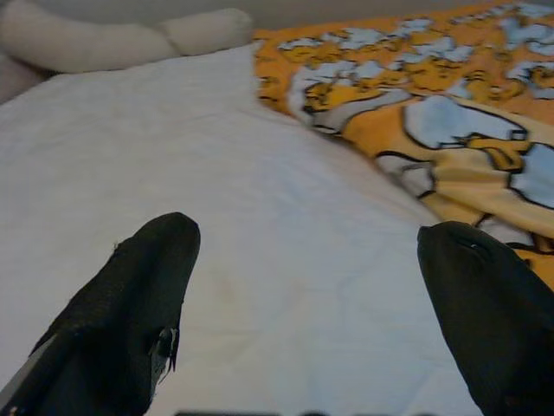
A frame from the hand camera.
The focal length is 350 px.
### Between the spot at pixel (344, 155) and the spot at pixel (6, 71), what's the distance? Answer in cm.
They're about 104.2 centimetres apart.

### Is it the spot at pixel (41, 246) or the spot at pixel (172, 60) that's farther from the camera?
The spot at pixel (172, 60) is the more distant one.

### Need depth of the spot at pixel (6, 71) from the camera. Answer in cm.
It's 98.9 centimetres away.

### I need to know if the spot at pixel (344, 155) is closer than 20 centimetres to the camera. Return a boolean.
False

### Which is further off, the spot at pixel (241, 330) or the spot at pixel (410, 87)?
That would be the spot at pixel (410, 87).

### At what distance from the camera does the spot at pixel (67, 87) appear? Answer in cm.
98.3 centimetres, roughly.

